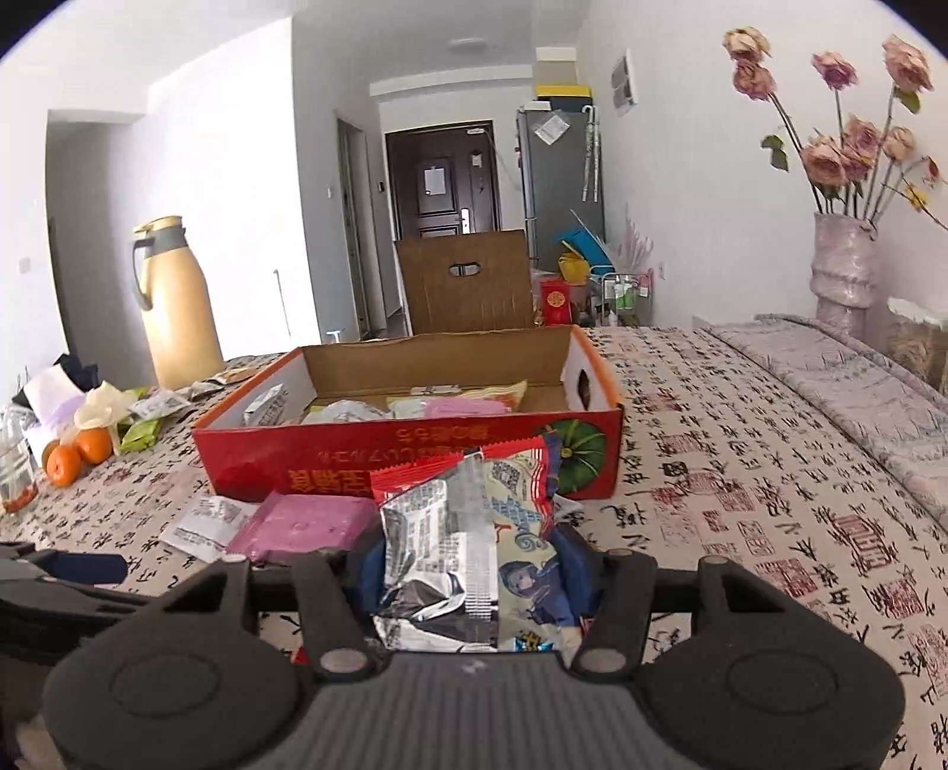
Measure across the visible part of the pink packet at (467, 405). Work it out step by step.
Actual size ≈ 6.3 cm
Edge pixels: (424, 408), (504, 404)
Size in pixels = √((504 - 424)² + (408 - 404)²) = 80 px
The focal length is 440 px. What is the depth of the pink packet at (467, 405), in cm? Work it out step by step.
Distance from the camera = focal length · actual size / size in pixels = 440 · 6.3 / 80 = 34.6 cm
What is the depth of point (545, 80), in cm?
280.7
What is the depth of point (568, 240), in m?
2.58
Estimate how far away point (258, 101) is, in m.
2.03
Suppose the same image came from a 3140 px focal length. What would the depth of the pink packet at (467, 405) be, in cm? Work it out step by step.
Distance from the camera = focal length · actual size / size in pixels = 3140 · 6.3 / 80 = 247.3 cm
